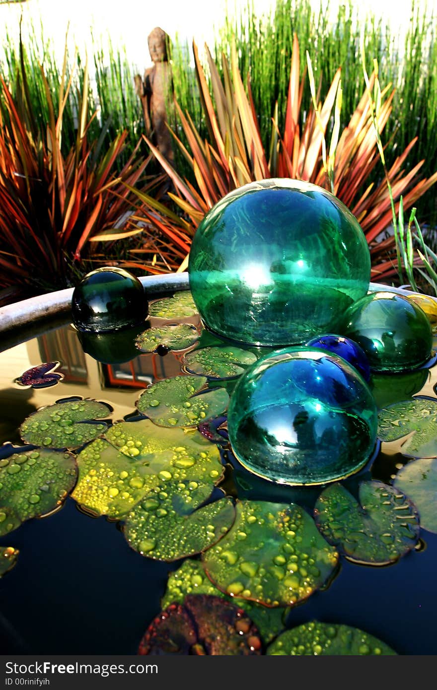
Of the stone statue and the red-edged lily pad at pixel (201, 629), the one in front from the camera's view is the red-edged lily pad.
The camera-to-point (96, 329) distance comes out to 103 centimetres.
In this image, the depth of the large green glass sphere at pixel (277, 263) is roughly 88 centimetres.
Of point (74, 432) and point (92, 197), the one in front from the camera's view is point (74, 432).
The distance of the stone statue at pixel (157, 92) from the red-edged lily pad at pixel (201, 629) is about 239 centimetres.
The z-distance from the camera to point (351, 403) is 67 centimetres.
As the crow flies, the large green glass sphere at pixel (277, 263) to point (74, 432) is 35 centimetres.
